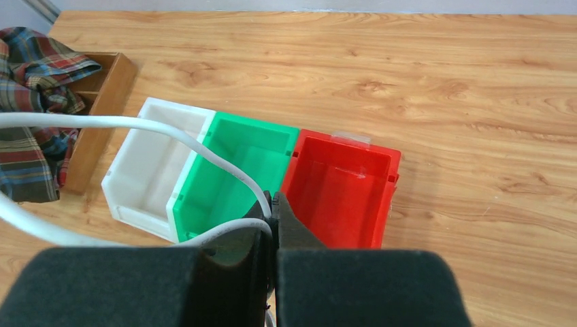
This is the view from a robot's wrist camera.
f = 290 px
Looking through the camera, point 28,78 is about forty-seven centimetres away.
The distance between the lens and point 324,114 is forty-five centimetres.
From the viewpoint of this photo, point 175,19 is sixty centimetres away.
